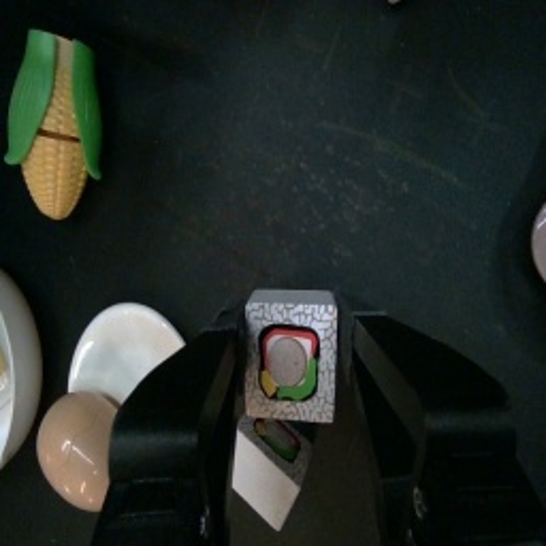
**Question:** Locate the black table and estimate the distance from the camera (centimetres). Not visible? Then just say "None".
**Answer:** x=361, y=152, 17.2 cm

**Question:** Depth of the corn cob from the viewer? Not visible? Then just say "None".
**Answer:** 18.8 cm.

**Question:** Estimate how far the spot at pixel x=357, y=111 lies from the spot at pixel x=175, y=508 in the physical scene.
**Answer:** 15.7 cm.

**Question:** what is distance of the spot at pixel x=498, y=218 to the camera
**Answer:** 15.3 cm.

